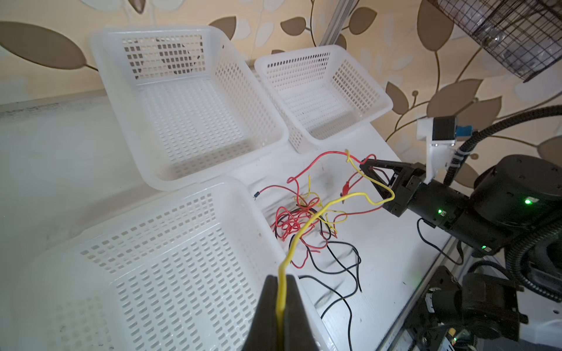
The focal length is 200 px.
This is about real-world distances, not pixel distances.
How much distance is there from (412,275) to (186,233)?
50.6 centimetres

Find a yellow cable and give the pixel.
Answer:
(303, 231)

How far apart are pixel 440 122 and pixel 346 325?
0.362m

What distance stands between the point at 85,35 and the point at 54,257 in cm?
38.1

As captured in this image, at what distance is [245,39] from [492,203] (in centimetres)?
62.2

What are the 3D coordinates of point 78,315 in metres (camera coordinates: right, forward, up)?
(-0.242, 0.234, -0.157)

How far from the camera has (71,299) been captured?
0.768 feet

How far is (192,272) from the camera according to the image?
1.080 feet

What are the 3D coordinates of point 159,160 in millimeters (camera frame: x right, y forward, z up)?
(-232, 375, 26)

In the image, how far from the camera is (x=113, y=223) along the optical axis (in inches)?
9.51

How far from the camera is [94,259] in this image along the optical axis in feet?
0.819

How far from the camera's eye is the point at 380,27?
2.011 ft

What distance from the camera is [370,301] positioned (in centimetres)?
40.4

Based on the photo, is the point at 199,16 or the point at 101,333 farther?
the point at 199,16

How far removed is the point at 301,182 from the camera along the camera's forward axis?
481mm

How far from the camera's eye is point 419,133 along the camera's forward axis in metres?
0.287

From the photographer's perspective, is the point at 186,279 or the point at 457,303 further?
the point at 457,303

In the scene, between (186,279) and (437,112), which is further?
(437,112)
